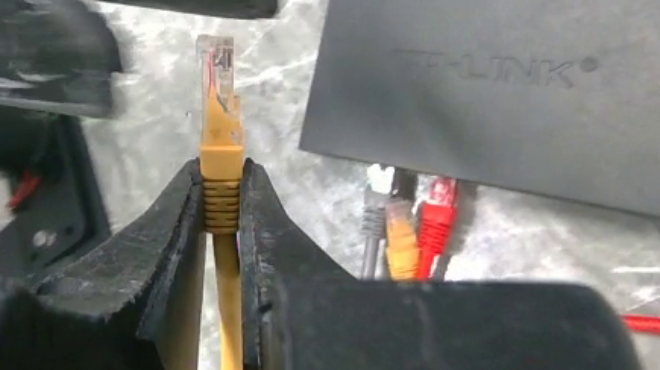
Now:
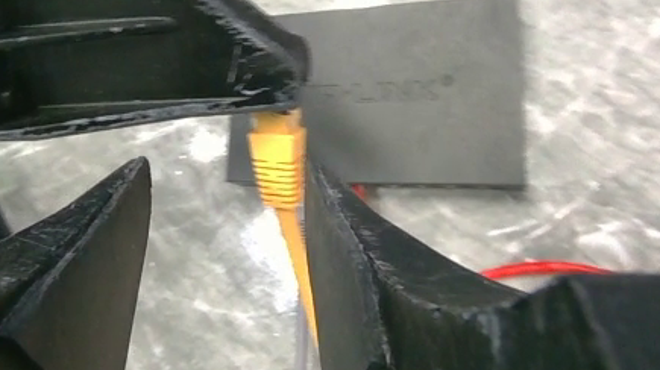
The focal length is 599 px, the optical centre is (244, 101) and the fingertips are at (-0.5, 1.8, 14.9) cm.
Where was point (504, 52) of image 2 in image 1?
out of view
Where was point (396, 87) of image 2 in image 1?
[518, 65]
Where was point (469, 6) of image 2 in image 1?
out of view
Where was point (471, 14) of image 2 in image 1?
out of view
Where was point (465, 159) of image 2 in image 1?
[594, 171]
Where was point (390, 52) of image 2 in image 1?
[518, 19]
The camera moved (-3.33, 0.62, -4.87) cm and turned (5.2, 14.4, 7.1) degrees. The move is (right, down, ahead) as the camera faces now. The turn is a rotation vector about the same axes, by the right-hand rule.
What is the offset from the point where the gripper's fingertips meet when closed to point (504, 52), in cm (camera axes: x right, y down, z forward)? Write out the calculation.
In image 1: out of view, so can't triangulate
Estimated depth: about 30.1 cm
Right of the camera = (x - centre x) * depth / focal length = (504 - 244) * 30.1 / 599 = 13.1 cm
Down from the camera = (y - centre y) * depth / focal length = (52 - 101) * 30.1 / 599 = -2.5 cm
From the fingertips = (right, down, depth) - fingertips = (13.1, -2.5, 30.1) - (-0.5, 1.8, 14.9) = (13.6, -4.3, 15.2) cm
Between the fingers? no
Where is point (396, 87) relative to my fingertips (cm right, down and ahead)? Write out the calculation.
In image 1: (518, 65)
Lens distortion: small
Corrected for the turn = (518, 65) rotated by (-5.2, -14.4, -7.1) degrees = (349, 98)
Parallax in x = 349 - 396 = -47 px
Pixels from centre = 349 - 244 = 105 px
Depth = (focal length * move right - pixels from centre * move ahead) / parallax = (599 * (-3.33) - 105 * (-4.87)) / (-47) = (-1994.67 - (-511.35)) / (-47) = -1483.32 / (-47) = 31.6 cm
Right of the camera = (x - centre x) * depth / focal length = (396 - 244) * 31.6 / 599 = 8.0 cm
Down from the camera = (y - centre y) * depth / focal length = (87 - 101) * 31.6 / 599 = -0.7 cm
From the fingertips = (right, down, depth) - fingertips = (8.0, -0.7, 31.6) - (-0.5, 1.8, 14.9) = (8.5, -2.5, 16.7) cm
Between the fingers? no
